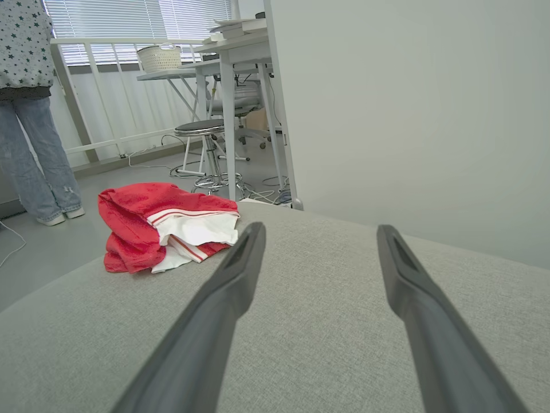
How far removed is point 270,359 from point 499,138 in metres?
0.52

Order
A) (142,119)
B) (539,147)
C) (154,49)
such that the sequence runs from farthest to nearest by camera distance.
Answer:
(142,119)
(154,49)
(539,147)

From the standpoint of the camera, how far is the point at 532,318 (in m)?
0.24

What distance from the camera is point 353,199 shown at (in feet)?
2.52

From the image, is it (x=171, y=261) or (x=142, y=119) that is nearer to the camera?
(x=171, y=261)

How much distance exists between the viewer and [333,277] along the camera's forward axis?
0.35 meters

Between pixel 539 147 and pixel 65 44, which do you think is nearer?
pixel 539 147

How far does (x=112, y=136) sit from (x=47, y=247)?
1.69 metres

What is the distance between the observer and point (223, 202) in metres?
0.56

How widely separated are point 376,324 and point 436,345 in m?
0.24

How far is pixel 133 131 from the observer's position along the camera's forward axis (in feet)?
10.04

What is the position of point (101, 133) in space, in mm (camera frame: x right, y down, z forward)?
(-1668, -703, 2900)

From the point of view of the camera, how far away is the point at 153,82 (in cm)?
305.3

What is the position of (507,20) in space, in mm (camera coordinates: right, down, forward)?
(366, -295, 387)

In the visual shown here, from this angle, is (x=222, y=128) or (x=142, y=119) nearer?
(x=222, y=128)

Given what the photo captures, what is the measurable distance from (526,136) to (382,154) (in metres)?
0.28

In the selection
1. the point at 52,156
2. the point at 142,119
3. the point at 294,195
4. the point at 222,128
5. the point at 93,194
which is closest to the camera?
the point at 294,195

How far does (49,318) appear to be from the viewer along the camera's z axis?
0.40 m

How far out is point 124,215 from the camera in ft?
1.57

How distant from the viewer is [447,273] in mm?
323

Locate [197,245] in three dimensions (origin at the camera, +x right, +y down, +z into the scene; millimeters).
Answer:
(-118, 61, 451)

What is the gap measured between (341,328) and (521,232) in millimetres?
462

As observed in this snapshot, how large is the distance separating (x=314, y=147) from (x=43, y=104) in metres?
1.67
